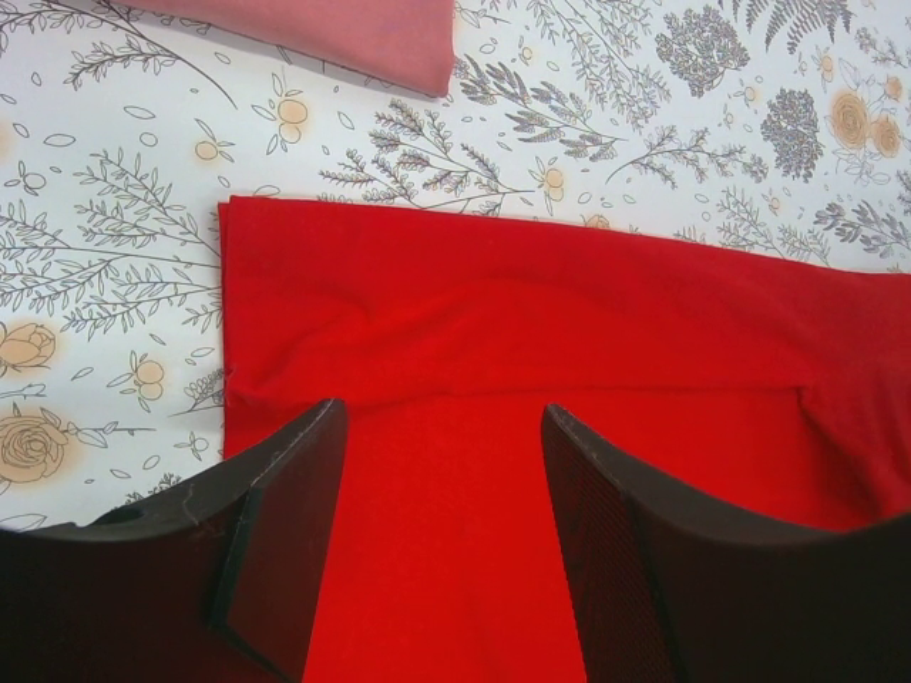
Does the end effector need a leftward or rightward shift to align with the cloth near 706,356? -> right
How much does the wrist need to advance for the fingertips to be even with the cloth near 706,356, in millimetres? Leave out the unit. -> 130
